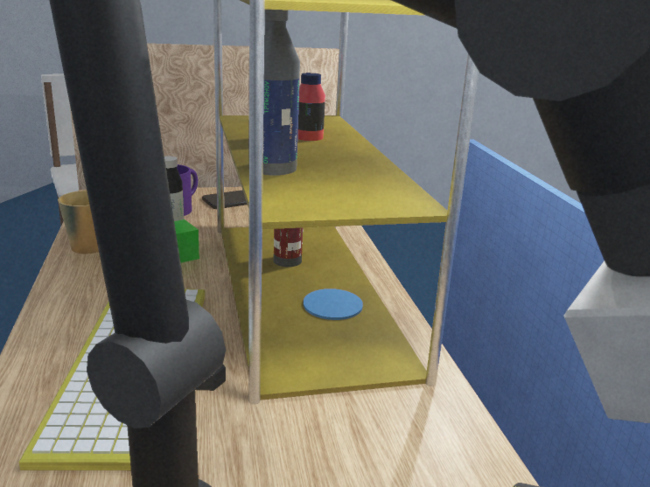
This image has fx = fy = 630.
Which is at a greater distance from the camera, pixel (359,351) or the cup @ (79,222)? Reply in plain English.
The cup @ (79,222) sits farther back.
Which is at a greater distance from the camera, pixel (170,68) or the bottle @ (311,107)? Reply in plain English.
Pixel (170,68) sits farther back.
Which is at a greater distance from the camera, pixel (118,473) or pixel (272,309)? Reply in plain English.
Pixel (272,309) sits farther back.
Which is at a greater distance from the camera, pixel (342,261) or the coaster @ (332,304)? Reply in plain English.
Pixel (342,261) sits farther back.
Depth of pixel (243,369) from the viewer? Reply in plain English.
Roughly 77.8 cm from the viewpoint.
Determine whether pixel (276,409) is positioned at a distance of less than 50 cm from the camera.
Nope.
